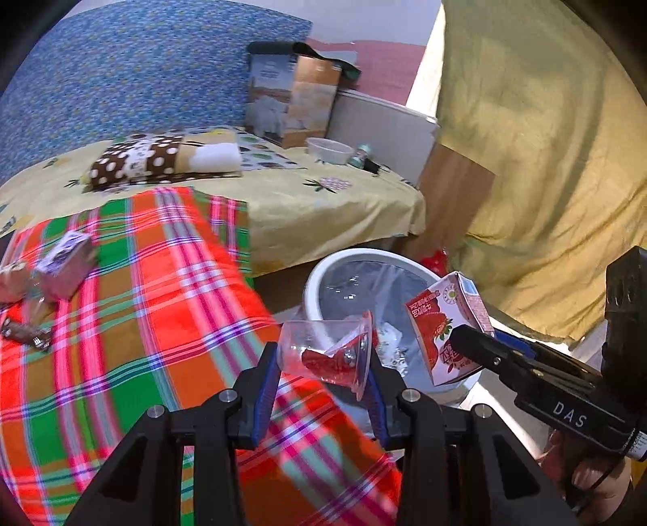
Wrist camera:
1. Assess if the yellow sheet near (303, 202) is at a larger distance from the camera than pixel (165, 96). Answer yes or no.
no
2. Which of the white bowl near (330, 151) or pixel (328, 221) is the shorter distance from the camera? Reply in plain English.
Between the white bowl near (330, 151) and pixel (328, 221), the one closer to the camera is pixel (328, 221).
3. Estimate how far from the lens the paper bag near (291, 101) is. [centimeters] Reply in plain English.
The paper bag near (291, 101) appears at a camera distance of 90.7 centimeters.
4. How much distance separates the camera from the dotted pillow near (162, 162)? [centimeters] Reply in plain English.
From where the picture was taken, the dotted pillow near (162, 162) is about 51.8 centimeters away.
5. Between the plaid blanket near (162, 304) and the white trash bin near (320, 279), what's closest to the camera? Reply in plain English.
Measured from the camera, the closer of the plaid blanket near (162, 304) and the white trash bin near (320, 279) is the plaid blanket.
